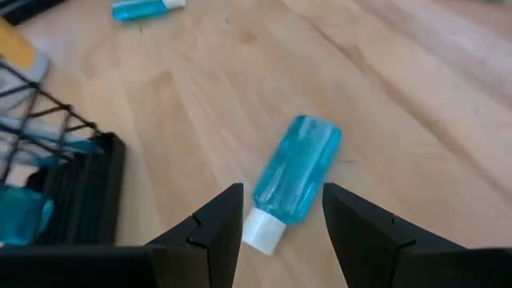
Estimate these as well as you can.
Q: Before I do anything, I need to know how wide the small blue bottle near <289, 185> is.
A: 0.034 meters.
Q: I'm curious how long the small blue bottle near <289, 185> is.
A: 0.088 meters.
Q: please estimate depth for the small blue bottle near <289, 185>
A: 0.152 meters.
